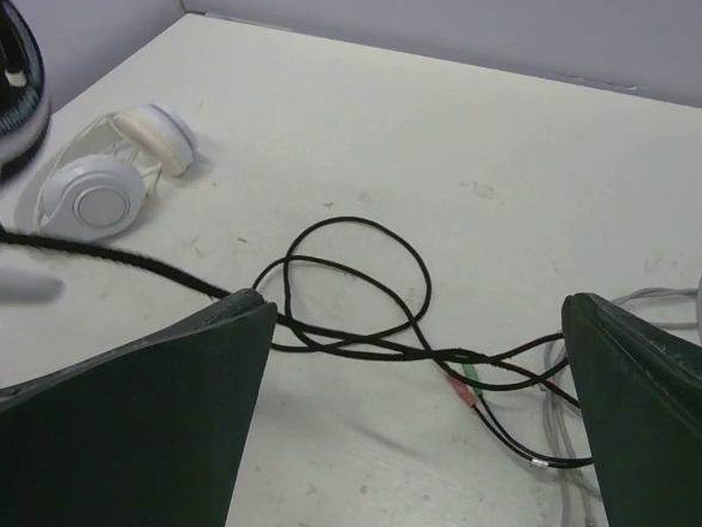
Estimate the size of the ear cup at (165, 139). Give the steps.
Actual size ≈ 8.4 cm
Edge pixels: (131, 107), (191, 163)
Size in pixels = sqrt((191 - 131)^2 + (163 - 107)^2) = 82 px
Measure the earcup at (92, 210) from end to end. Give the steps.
Actual size ≈ 8.4 cm
Edge pixels: (91, 240), (94, 156)
Size in pixels = sqrt((94 - 91)^2 + (240 - 156)^2) = 84 px
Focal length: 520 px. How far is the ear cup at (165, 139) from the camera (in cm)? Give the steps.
Depth = focal length * actual size / size in pixels = 520 * 8.4 / 82 = 53.3 cm
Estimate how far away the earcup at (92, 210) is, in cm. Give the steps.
Depth = focal length * actual size / size in pixels = 520 * 8.4 / 84 = 52.0 cm
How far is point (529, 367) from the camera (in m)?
0.409
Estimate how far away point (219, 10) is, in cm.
82.8
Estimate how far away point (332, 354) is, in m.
0.433
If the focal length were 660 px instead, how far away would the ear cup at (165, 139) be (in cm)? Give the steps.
Depth = focal length * actual size / size in pixels = 660 * 8.4 / 82 = 67.6 cm
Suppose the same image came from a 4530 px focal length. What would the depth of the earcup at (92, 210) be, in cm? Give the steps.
Depth = focal length * actual size / size in pixels = 4530 * 8.4 / 84 = 453.0 cm
